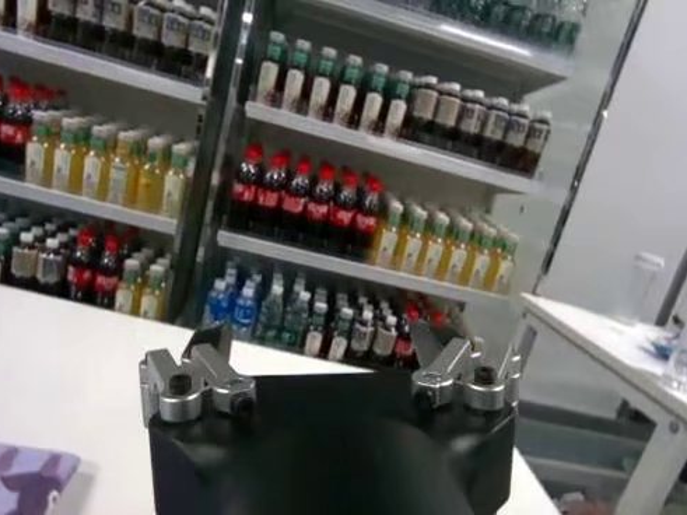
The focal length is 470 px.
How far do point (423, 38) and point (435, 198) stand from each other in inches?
21.56

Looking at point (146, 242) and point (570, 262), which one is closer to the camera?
point (146, 242)

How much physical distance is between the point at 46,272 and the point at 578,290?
78.35 inches

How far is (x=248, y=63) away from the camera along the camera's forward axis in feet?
3.79

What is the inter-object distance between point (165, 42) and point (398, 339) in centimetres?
103.8

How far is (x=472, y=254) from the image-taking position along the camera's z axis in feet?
4.50

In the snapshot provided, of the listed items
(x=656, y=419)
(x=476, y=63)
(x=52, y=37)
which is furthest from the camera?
(x=476, y=63)

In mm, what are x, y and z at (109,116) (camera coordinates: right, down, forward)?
(-750, -450, 1468)

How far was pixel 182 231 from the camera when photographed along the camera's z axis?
117.4 centimetres

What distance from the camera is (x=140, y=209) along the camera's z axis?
1264 mm

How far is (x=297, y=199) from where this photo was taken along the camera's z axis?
4.261 ft

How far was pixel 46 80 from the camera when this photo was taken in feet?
4.69

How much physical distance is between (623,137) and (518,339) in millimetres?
1140

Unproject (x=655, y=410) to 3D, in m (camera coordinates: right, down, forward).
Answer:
(0.539, 0.265, 0.803)

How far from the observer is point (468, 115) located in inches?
51.24

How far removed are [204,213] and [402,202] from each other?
604 mm

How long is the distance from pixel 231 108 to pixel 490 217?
0.95m

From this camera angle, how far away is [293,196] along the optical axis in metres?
1.30

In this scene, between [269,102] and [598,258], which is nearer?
[269,102]

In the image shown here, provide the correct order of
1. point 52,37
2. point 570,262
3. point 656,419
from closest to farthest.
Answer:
point 656,419 → point 52,37 → point 570,262

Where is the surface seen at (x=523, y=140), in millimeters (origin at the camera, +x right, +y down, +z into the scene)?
(515, -333, 1334)

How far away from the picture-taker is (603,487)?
1490 mm

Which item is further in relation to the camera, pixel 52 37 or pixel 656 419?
pixel 52 37
